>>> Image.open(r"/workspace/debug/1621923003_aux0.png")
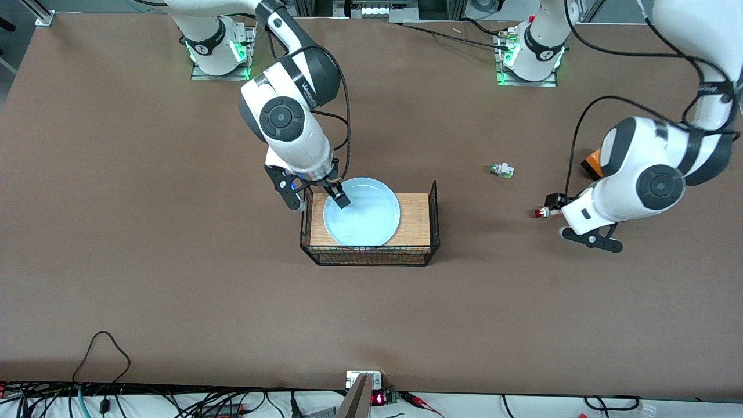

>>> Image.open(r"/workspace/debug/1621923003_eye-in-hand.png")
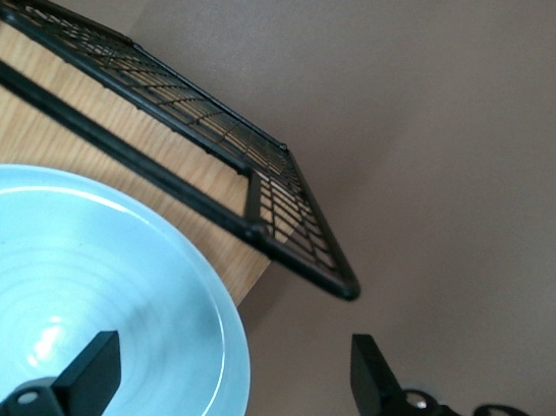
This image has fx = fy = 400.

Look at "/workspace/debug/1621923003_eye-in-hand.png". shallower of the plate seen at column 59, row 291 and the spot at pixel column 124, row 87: The spot at pixel column 124, row 87
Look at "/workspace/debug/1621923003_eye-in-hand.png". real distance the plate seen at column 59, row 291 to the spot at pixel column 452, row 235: 30.8 cm
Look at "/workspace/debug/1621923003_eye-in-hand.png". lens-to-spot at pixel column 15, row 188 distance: 15.8 cm
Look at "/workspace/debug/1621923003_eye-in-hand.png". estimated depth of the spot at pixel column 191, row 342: 18.2 cm
